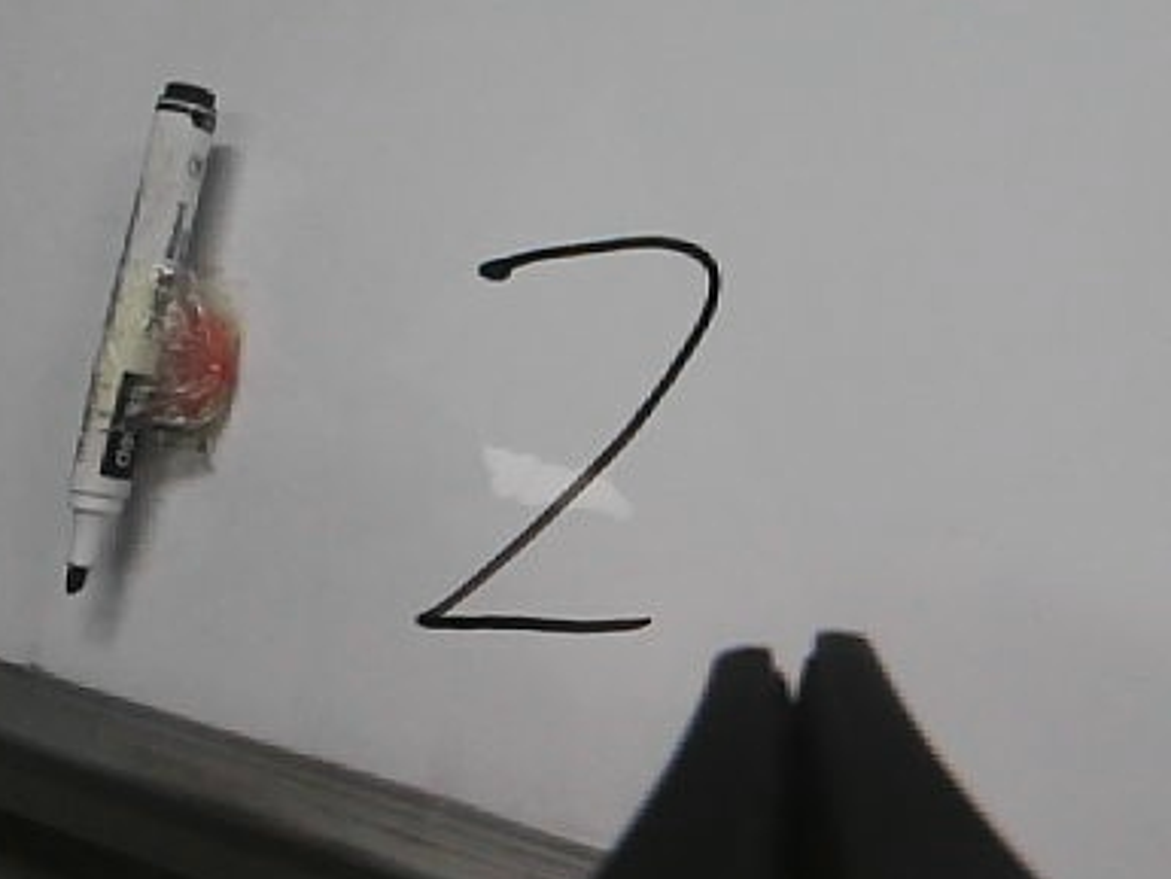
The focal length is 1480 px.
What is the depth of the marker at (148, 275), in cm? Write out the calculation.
Actual size ≈ 13.8 cm
Opposite edges: (73, 592), (194, 86)
Size in pixels = √((194 − 73)² + (592 − 86)²) = 520 px
Depth = focal length × actual size / size in pixels = 1480 × 13.8 / 520 = 39.3 cm
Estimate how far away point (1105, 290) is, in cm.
33.2
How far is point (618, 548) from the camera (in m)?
0.36
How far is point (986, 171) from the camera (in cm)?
34.7
